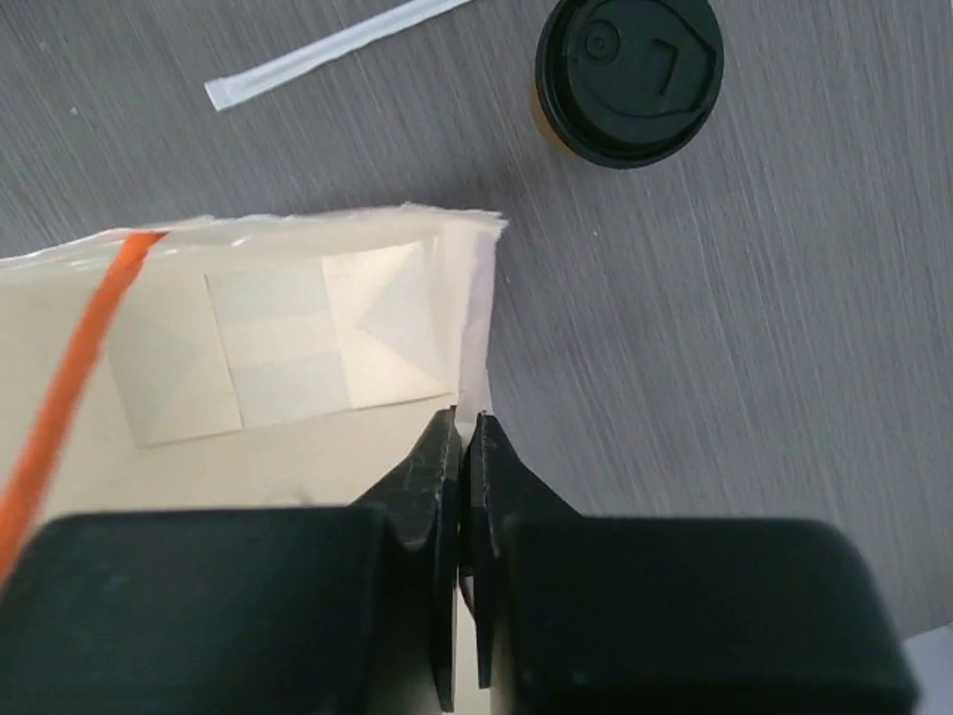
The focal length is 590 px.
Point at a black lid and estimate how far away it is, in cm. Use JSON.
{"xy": [630, 70], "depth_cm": 25.9}
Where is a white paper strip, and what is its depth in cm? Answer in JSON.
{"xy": [240, 88], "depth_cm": 33.1}
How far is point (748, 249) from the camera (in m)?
0.395
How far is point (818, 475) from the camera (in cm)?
44.7
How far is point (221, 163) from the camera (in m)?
0.340
